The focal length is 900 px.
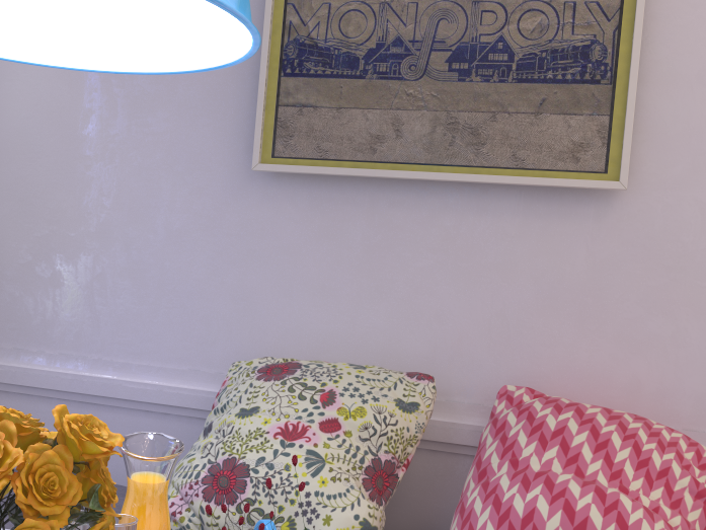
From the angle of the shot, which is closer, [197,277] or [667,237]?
[667,237]

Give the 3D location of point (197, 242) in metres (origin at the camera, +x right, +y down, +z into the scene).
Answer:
(-0.45, -0.06, 2.55)

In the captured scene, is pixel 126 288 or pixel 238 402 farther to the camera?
pixel 126 288

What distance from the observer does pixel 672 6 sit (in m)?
2.26

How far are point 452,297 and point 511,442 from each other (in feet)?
1.55

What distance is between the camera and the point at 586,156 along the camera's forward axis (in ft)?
7.33

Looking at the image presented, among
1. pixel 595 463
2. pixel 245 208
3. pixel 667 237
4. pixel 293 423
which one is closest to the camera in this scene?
pixel 595 463

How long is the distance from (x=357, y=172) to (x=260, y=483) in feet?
2.82

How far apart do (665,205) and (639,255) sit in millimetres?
138

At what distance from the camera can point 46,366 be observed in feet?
8.69

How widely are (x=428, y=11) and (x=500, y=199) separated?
515mm

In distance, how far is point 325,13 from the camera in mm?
2415

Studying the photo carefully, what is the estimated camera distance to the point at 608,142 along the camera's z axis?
2224mm

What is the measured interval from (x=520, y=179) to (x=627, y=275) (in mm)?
356

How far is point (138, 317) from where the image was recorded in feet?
8.49

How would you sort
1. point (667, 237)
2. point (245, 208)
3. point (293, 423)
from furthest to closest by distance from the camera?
point (245, 208) > point (667, 237) > point (293, 423)

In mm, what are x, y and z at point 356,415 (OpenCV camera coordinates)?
(7, 353, 2087)

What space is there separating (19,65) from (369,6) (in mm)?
1106

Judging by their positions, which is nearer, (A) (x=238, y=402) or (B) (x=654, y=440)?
(B) (x=654, y=440)

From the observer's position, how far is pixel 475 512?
1926mm

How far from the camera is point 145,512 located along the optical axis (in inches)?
43.4

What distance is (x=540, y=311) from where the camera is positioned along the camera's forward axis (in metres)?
2.31

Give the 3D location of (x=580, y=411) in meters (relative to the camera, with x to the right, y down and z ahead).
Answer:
(0.52, 0.34, 2.06)
